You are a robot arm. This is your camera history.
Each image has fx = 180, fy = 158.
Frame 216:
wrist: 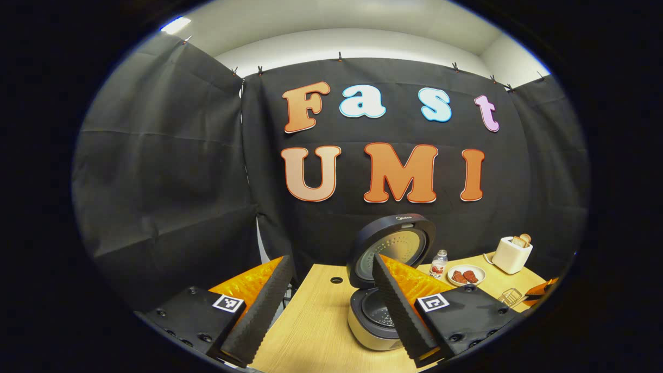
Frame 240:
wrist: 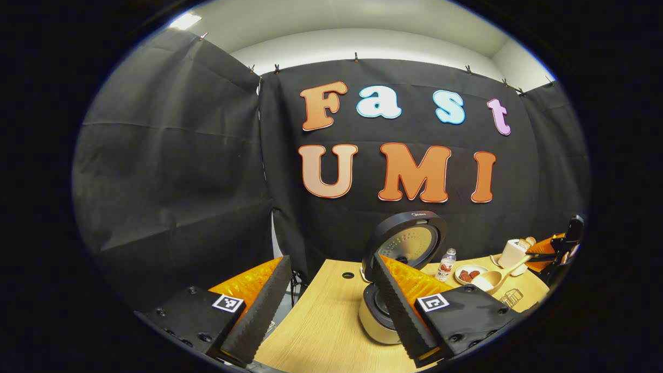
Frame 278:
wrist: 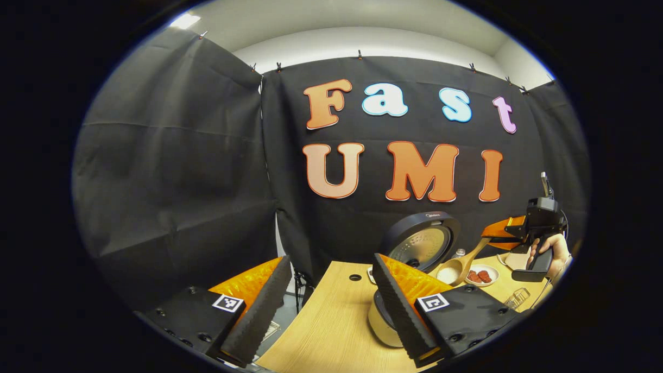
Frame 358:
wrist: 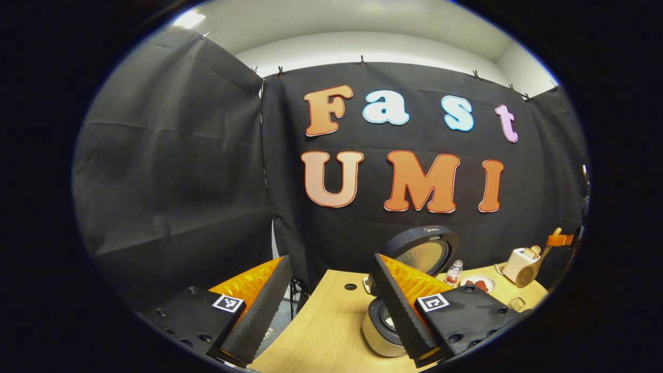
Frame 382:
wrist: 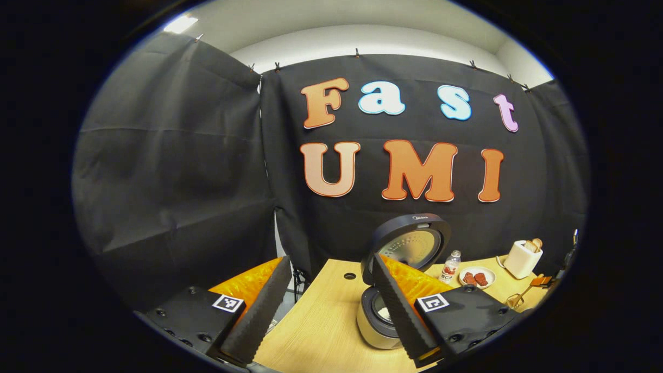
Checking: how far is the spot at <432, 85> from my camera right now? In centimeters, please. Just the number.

65.3

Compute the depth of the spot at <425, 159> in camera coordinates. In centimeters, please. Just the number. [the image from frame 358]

72.4

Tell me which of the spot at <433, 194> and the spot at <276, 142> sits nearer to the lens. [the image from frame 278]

spot at <433, 194>

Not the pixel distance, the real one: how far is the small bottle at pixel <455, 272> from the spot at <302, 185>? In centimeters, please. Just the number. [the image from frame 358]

93.0

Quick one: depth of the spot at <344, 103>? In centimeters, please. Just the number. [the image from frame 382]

82.6

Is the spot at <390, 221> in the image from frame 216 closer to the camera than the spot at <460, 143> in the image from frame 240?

yep

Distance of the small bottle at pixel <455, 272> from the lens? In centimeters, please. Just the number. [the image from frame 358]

49.7

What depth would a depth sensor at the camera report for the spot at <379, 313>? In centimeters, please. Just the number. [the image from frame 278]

32.6

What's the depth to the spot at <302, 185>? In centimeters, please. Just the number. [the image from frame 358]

98.4

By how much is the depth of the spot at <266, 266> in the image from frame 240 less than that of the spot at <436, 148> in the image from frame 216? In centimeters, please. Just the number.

59.9

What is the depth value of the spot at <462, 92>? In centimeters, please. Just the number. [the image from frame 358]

62.7

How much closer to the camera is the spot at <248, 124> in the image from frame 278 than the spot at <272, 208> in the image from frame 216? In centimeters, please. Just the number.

15.1

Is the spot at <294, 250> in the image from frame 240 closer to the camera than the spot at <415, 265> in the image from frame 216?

nope

